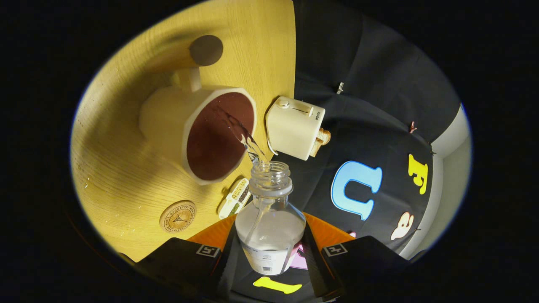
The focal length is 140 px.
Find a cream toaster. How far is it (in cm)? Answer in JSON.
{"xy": [294, 126], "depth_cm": 34.8}
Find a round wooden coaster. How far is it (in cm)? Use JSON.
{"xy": [177, 216], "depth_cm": 19.3}
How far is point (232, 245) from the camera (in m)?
0.079
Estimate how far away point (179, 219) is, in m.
0.198
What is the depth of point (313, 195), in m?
0.581
